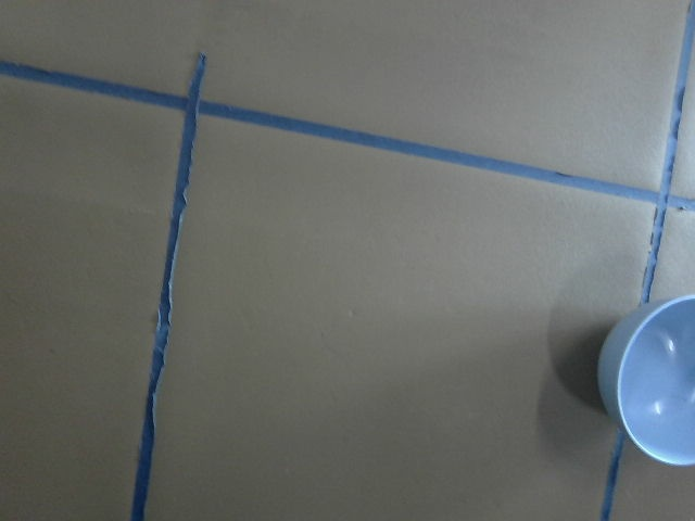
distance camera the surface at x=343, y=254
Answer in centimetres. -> about 39.6cm
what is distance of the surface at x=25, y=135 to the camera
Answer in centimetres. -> about 35.2cm
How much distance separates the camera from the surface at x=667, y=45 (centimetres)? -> about 43.3cm
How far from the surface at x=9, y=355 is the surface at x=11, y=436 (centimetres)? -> about 6.0cm
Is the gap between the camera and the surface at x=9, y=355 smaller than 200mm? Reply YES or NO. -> NO
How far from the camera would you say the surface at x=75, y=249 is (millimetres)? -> about 363mm
